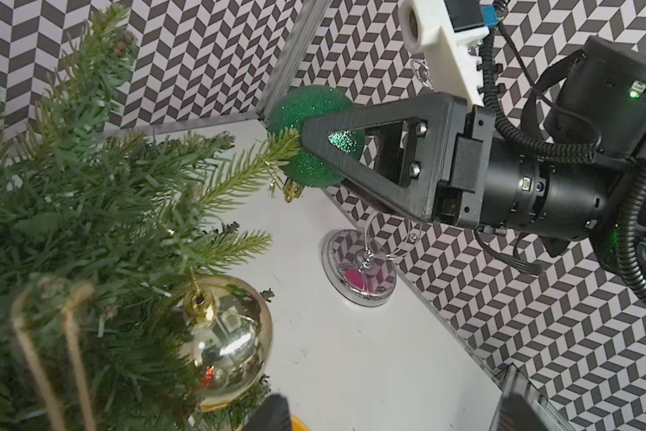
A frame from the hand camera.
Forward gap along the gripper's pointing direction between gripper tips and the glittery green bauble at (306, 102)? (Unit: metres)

About 0.158 metres

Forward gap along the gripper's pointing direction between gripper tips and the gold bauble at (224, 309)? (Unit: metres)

About 0.069 metres

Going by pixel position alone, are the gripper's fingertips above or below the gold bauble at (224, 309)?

Below

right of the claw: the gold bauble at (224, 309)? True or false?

False

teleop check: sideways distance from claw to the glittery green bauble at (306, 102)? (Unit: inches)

1.3 inches to the left

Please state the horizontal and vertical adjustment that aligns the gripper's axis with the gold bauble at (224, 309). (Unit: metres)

0.060 metres to the left and 0.042 metres down

